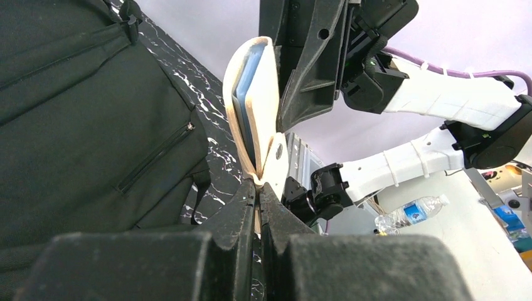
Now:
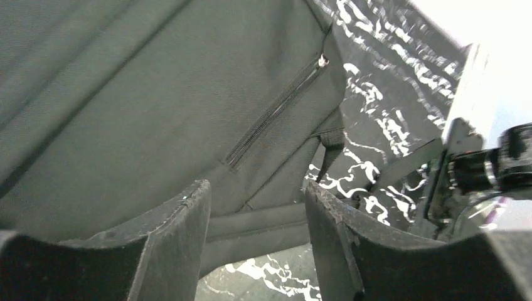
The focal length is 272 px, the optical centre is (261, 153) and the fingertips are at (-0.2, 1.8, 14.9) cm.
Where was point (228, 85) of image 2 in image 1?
[122, 132]
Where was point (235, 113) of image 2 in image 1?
[127, 152]
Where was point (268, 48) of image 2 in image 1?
[151, 113]
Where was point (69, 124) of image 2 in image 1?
out of view
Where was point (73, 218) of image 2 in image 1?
out of view
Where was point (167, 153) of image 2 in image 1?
[66, 177]
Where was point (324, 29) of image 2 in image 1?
[189, 107]
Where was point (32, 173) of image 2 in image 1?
out of view
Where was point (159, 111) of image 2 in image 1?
[63, 143]
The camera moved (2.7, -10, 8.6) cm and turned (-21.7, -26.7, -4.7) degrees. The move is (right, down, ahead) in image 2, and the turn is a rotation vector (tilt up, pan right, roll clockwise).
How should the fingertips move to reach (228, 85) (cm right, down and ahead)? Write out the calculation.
Same point in image 1: (122, 132)
Lens distortion: small
With the camera's turn undone = (122, 132) rotated by (21.7, 26.7, 4.7) degrees = (260, 21)
Parallax in y = 21 − 85 = -64 px
Pixels from centre = 21 − 153 = -132 px
Depth = (focal length × move down − pixels from centre × move ahead) / parallax = (272 × (-10) − (-132) × 8.6) / (-64) = (-2720 − (-1135.2)) / (-64) = -1584.8 / (-64) = 24.8 cm
Right of the camera = (x − centre x) × depth / focal length = (228 − 261) × 24.8 / 272 = -3.0 cm
Down from the camera = (y − centre y) × depth / focal length = (85 − 153) × 24.8 / 272 = -6.2 cm
From the fingertips = (right, down, depth) − fingertips = (-3.0, -6.2, 24.8) − (-0.2, 1.8, 14.9) = (-2.8, -8.0, 9.9) cm
Is that point where the fingertips would close? no
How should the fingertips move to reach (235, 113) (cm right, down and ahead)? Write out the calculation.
Same point in image 1: (127, 152)
Lens distortion: small
With the camera's turn undone = (127, 152) rotated by (21.7, 26.7, 4.7) degrees = (265, 42)
Parallax in y = 42 − 113 = -71 px
Pixels from centre = 42 − 153 = -111 px
Depth = (focal length × move down − pixels from centre × move ahead) / parallax = (272 × (-10) − (-111) × 8.6) / (-71) = (-2720 − (-954.6)) / (-71) = -1765.4 / (-71) = 24.9 cm
Right of the camera = (x − centre x) × depth / focal length = (235 − 261) × 24.9 / 272 = -2.4 cm
Down from the camera = (y − centre y) × depth / focal length = (113 − 153) × 24.9 / 272 = -3.7 cm
From the fingertips = (right, down, depth) − fingertips = (-2.4, -3.7, 24.9) − (-0.2, 1.8, 14.9) = (-2.2, -5.5, 10.0) cm
Is that point where the fingertips would close? no
